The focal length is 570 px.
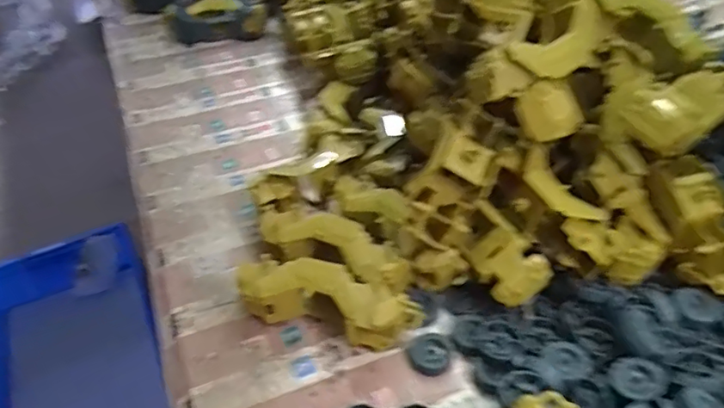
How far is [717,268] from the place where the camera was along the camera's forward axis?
0.523 meters

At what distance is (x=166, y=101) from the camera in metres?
0.892

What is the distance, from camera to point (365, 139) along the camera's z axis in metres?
0.706

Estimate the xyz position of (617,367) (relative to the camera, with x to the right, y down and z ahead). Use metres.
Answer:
(0.209, 0.134, 0.462)

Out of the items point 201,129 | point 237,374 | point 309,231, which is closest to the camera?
point 237,374

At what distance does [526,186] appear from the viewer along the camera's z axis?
0.541m

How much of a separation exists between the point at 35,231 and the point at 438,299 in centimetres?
183.4

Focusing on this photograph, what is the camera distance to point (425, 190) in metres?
0.531

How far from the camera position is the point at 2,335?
1407 mm

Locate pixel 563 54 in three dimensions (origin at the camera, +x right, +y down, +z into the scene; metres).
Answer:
(0.188, -0.139, 0.527)

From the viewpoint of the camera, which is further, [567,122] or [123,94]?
[123,94]

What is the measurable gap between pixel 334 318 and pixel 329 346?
3.1cm

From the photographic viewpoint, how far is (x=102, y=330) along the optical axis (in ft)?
4.718

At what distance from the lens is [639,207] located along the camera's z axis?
0.547 metres

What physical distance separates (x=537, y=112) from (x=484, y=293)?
180 millimetres

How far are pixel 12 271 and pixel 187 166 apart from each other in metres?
0.987

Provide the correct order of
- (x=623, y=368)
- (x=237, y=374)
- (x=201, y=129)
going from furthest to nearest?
(x=201, y=129)
(x=237, y=374)
(x=623, y=368)

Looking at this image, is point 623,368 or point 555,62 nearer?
point 623,368

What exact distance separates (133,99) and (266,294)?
1.724ft

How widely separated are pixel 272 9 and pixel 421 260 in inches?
27.68

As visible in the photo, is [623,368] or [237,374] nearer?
[623,368]

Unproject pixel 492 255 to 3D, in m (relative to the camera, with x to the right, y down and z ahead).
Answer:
(0.121, 0.047, 0.524)

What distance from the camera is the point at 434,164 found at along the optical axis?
529mm
